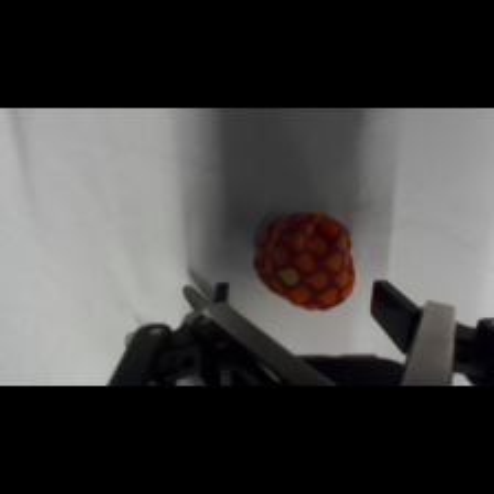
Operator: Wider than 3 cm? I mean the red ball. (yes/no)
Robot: Yes.
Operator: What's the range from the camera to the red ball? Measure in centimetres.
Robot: Approximately 15.6 cm.
